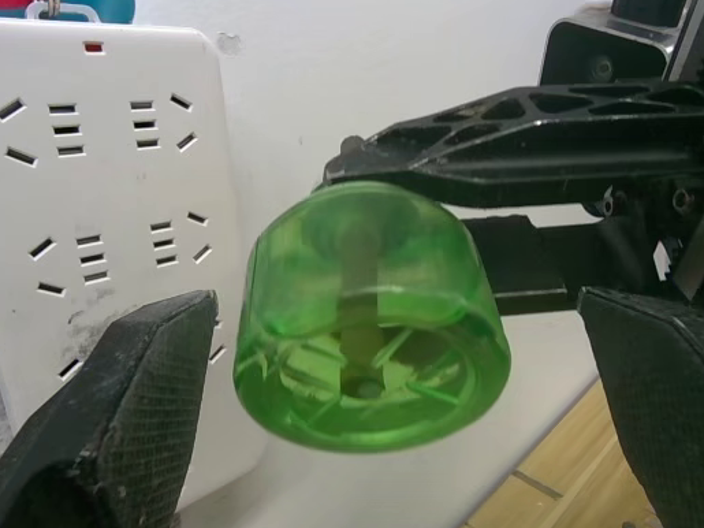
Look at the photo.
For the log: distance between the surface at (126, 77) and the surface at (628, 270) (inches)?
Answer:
Just about 6.5 in.
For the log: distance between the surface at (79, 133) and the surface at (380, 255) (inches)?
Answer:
Just about 5.3 in.
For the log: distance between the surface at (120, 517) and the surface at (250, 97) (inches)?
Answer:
Just about 8.8 in.
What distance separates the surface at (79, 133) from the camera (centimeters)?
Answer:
17.5 cm or so.
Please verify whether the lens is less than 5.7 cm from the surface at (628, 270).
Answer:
No
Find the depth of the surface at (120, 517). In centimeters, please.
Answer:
I'd say 6.2 cm.
